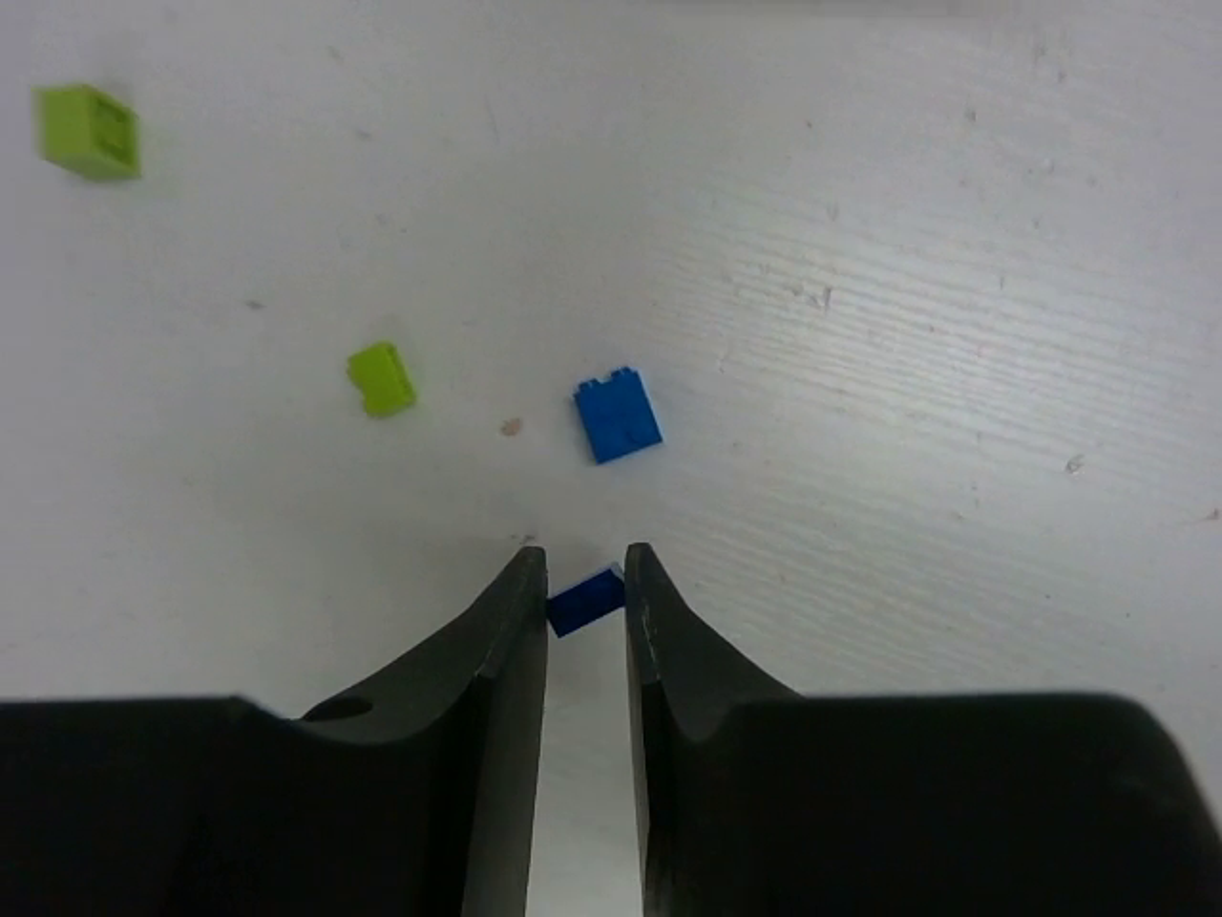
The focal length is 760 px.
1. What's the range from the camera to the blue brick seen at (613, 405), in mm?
172 millimetres
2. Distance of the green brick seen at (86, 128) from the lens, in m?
0.17 metres
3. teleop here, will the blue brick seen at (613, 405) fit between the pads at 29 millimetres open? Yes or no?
Yes
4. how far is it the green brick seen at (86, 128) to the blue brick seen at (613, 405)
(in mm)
136 millimetres
